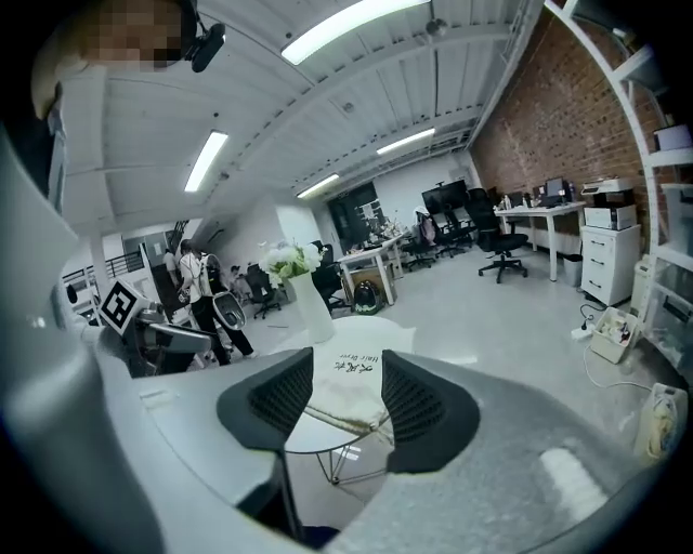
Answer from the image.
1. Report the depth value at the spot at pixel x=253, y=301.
Approx. 3.277 metres.
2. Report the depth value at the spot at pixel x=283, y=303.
Approx. 3.983 metres.
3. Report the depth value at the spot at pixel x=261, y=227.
Approx. 4.043 metres.
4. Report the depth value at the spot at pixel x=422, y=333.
Approx. 1.340 metres.
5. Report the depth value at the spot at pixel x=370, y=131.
Approx. 2.617 metres.
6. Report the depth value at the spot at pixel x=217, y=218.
Approx. 3.826 metres.
